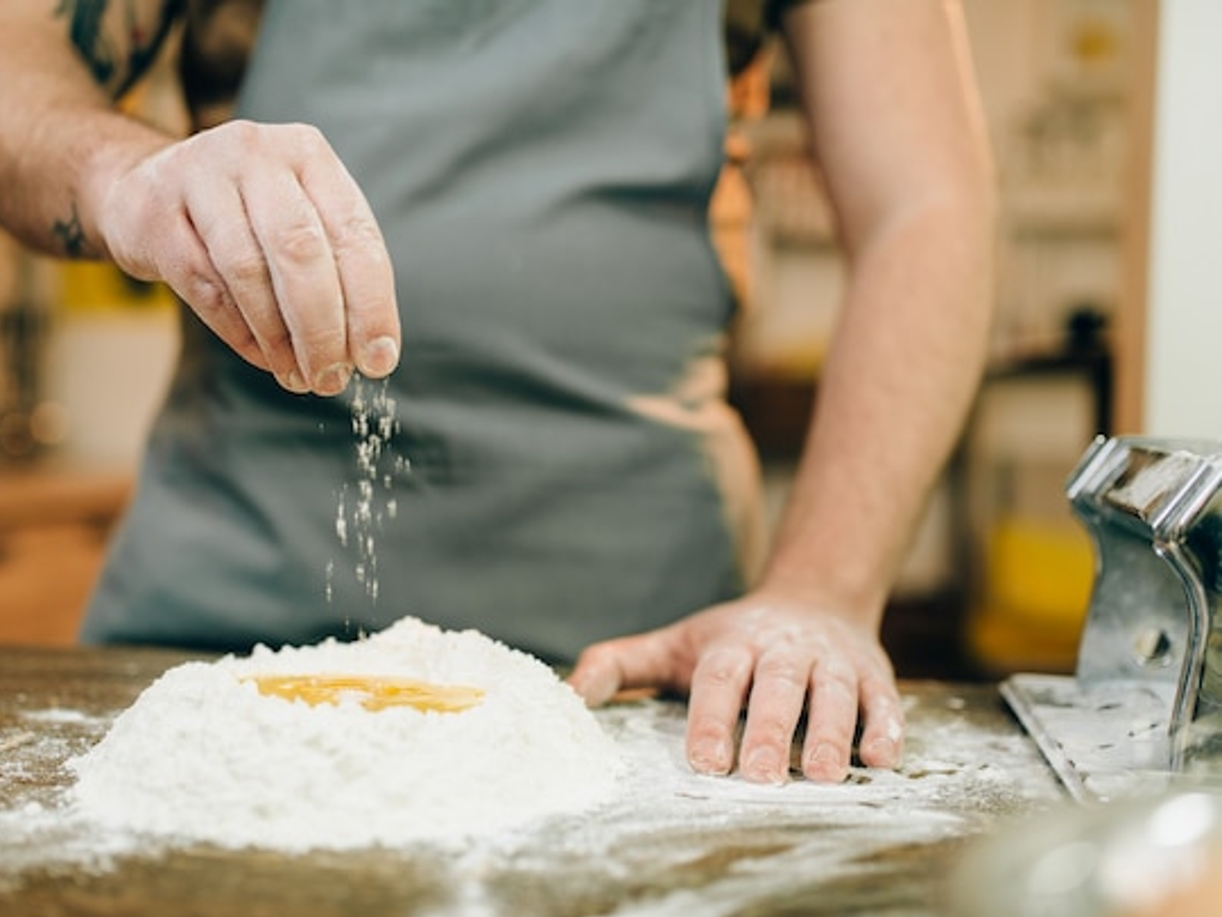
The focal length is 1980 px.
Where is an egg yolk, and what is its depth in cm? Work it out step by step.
Pixel: (369, 691)
Opposite edges: (247, 678), (483, 698)
Apparent span = √((483 − 247)² + (698 − 678)²) = 237 px
Physical span ≈ 10.0 cm
Distance from the camera = focal length × physical span / apparent span = 1980 × 10.0 / 237 = 83.5 cm
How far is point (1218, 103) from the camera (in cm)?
117.7
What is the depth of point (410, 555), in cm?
108.2
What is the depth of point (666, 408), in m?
1.13
